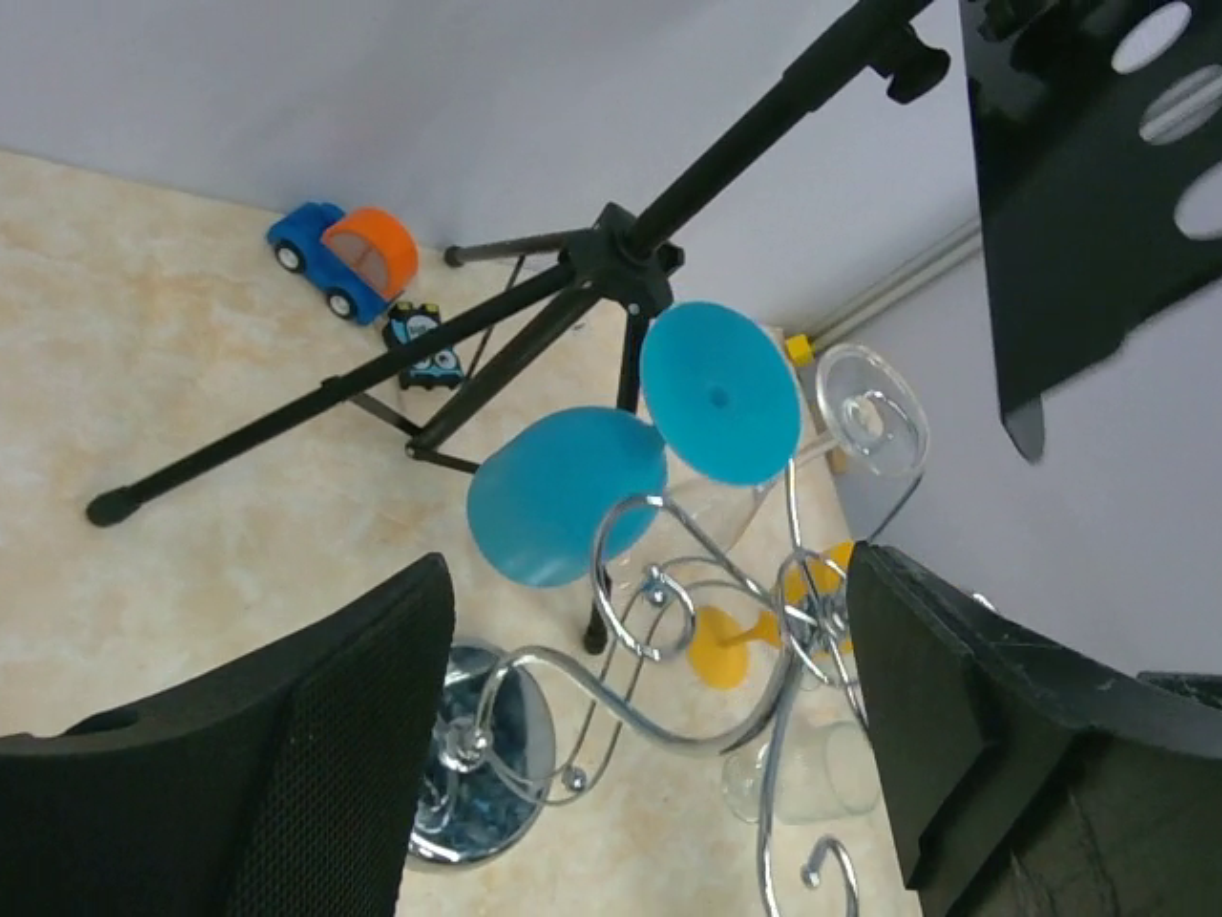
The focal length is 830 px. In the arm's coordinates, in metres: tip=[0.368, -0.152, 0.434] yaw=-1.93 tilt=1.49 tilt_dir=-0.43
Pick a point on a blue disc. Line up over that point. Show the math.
Blue disc: pixel (716, 377)
Going straight down, the gripper lands at: (146, 853)
Error right in the image ≈ 0.086 m
Error up in the image ≈ 0.137 m
Image right, in the arm's axes = (cos(yaw), sin(yaw)) = (cos(-1.93), sin(-1.93)) = (-0.352, -0.936)
Image up, in the arm's axes = (-sin(yaw), cos(yaw)) = (0.936, -0.352)
Move = error right · image right + error up · image up = 0.086 · (-0.352, -0.936) + 0.137 · (0.936, -0.352) = (0.098, -0.129) m
Goal = tip + move = (0.368, -0.152) + (0.098, -0.129) = (0.466, -0.281) m
Distance to move = √(0.098² + (-0.129)²) = 0.162 m
Lined up to begin with (within 0.02 m)? 0.162 ≥ 0.02, so no
